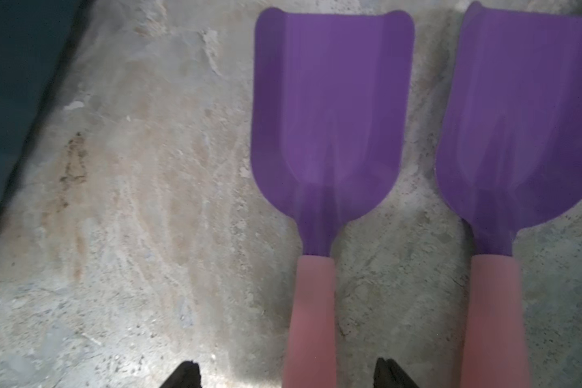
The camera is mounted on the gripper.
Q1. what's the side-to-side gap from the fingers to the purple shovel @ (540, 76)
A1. right by 4.6 in

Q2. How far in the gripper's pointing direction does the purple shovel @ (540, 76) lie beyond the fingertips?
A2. approximately 3.0 in

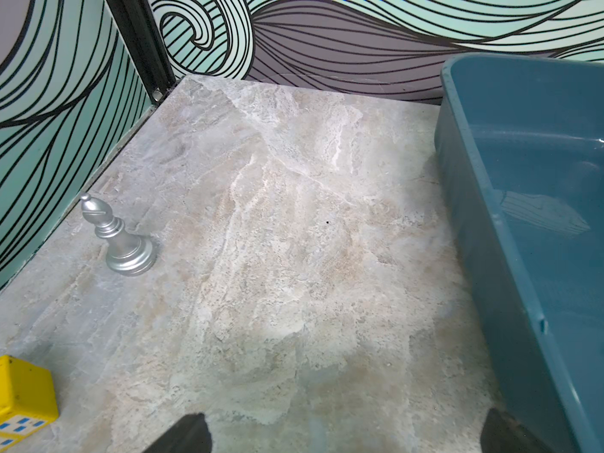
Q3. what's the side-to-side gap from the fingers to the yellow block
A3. left by 5.9 in

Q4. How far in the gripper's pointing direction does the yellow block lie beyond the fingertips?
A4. approximately 0.9 in

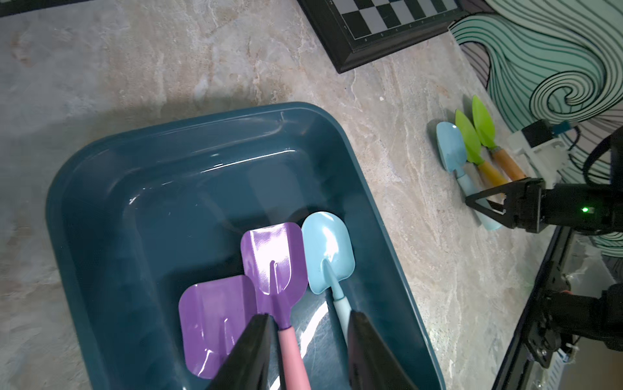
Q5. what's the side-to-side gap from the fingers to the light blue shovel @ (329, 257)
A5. right by 1.0 in

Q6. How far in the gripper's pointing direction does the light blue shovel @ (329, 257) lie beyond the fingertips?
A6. approximately 5.4 in

